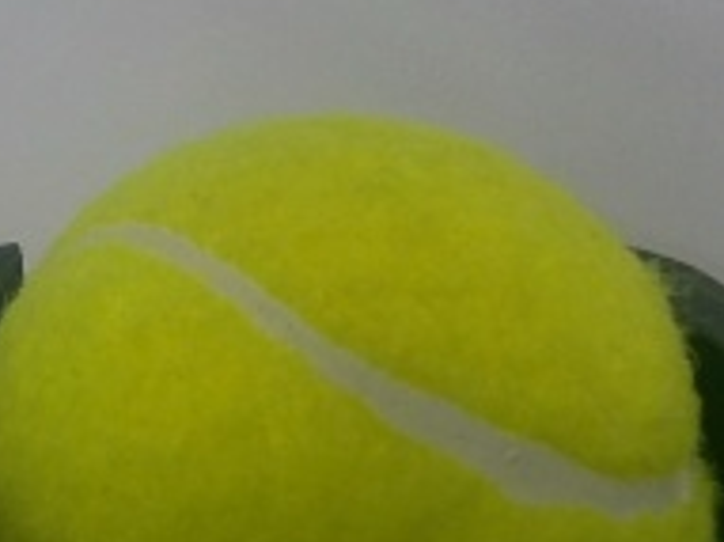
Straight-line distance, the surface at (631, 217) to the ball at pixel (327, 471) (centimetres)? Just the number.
8.3
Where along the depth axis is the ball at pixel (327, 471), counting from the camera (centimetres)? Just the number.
5.9
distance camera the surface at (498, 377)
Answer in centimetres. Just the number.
6.4
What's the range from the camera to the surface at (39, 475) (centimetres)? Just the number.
6.1
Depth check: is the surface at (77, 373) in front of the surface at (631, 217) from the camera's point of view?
yep
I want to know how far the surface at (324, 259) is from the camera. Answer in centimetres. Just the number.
6.5
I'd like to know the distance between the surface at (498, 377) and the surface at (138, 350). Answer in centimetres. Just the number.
2.8
